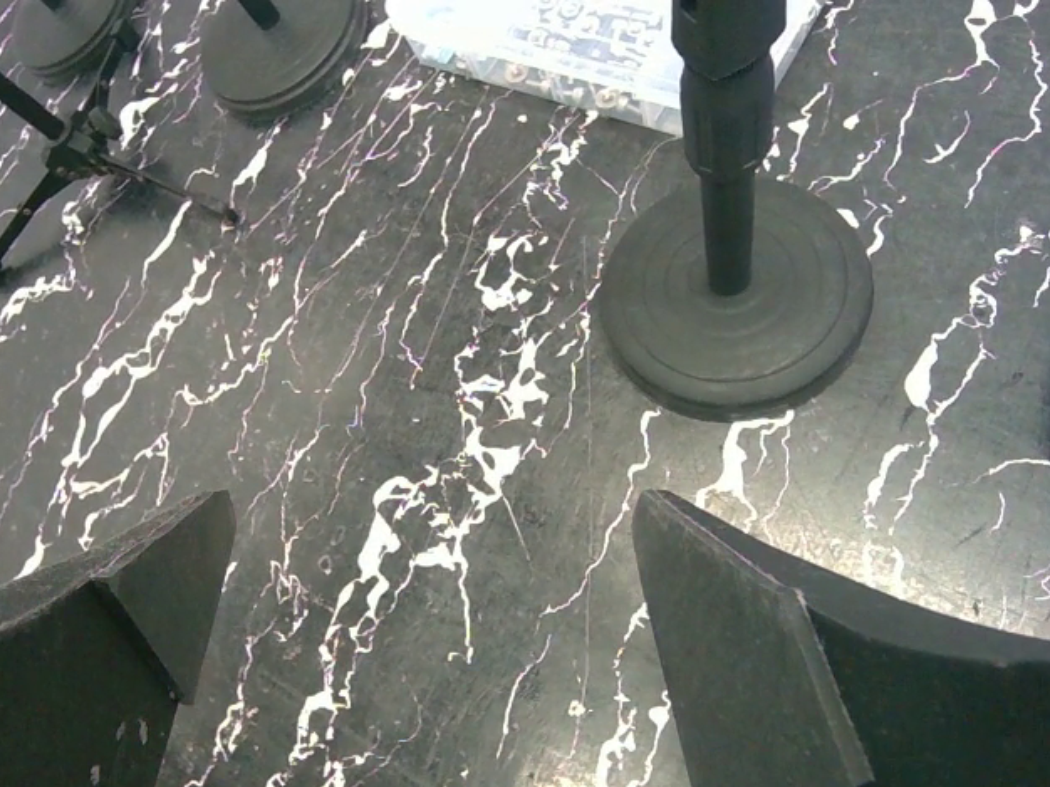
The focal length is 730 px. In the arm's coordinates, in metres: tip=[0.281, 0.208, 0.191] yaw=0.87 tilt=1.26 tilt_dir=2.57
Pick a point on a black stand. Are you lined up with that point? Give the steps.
Black stand: at (279, 42)
Spot straight below the gripper: (586, 592)
Gap right in the picture ≈ -0.156 m
Gap up in the picture ≈ 0.333 m
Picture right, in the arm's axes = (cos(yaw), sin(yaw)) = (cos(0.87), sin(0.87)) = (0.645, 0.764)
Picture up, in the arm's axes = (-sin(yaw), cos(yaw)) = (-0.764, 0.645)
Move = gap right * picture right + gap up * picture up = -0.156 * (0.645, 0.764) + 0.333 * (-0.764, 0.645) = (-0.355, 0.096) m
Target = tip + move = (0.281, 0.208) + (-0.355, 0.096) = (-0.074, 0.304) m
Distance to move = sqrt((-0.355)^2 + 0.096^2) = 0.368 m
Lined up (within 0.02 m)? 0.368 >= 0.02, so no
